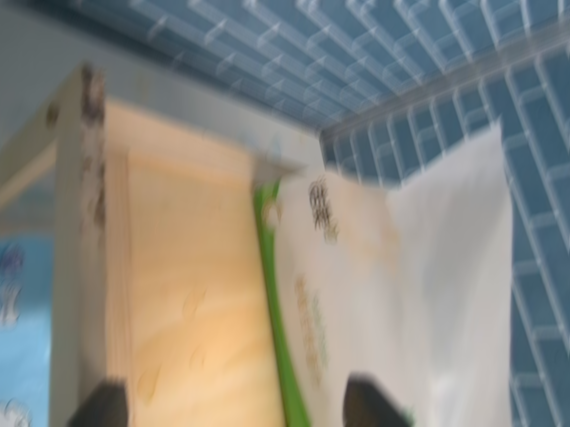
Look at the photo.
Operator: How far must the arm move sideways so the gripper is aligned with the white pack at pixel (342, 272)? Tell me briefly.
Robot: Best guess: 4.5 centimetres to the right.
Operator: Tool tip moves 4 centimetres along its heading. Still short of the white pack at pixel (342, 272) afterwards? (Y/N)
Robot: Y
